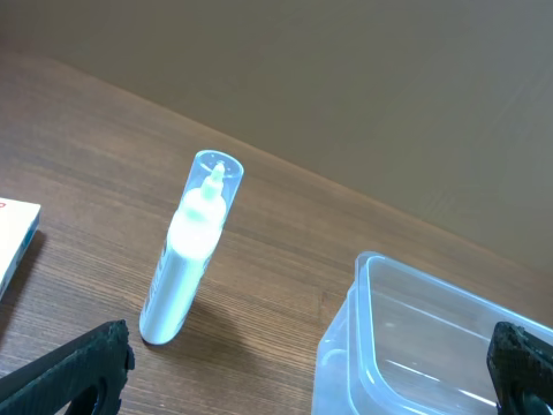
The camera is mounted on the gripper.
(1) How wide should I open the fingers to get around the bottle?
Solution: 1.1 inches
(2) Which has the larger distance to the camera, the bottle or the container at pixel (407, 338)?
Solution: The container
